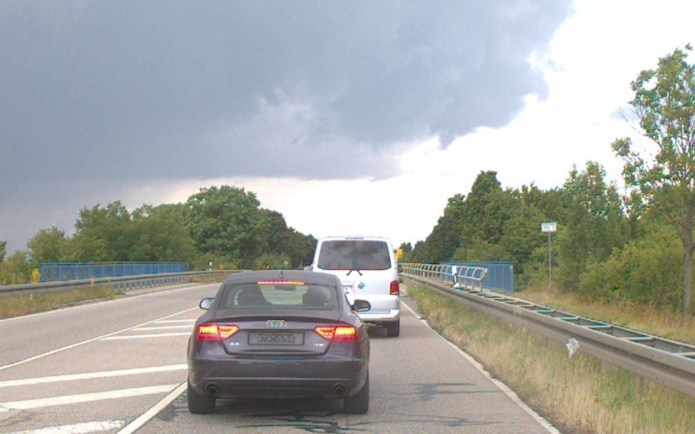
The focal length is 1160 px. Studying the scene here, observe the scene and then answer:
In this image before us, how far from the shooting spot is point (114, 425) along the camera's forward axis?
35.4ft

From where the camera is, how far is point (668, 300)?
98.9 ft

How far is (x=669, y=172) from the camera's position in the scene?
2688cm

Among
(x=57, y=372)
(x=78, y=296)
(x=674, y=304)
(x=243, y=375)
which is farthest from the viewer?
(x=78, y=296)

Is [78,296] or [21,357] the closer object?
[21,357]

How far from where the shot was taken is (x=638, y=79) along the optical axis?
28.0 m

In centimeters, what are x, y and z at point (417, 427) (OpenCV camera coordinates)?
(65, 187, 1072)

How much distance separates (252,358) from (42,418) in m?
2.20

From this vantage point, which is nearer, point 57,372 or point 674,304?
point 57,372

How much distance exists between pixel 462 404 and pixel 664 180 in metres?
15.5

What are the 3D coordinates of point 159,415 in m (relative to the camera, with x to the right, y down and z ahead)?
(-1.85, 1.86, 11.40)

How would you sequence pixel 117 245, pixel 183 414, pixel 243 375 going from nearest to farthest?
pixel 243 375
pixel 183 414
pixel 117 245

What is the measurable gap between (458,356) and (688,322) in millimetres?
9629

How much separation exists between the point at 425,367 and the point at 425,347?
11.7 ft

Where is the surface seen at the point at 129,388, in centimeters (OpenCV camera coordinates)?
(-259, 195, 1379)

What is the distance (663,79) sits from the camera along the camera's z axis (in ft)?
89.9

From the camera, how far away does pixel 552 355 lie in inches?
603

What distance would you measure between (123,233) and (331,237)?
53.3 m

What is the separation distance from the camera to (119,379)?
49.3ft

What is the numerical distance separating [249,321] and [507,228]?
68415mm

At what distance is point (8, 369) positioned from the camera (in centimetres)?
1633

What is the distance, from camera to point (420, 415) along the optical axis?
1153cm
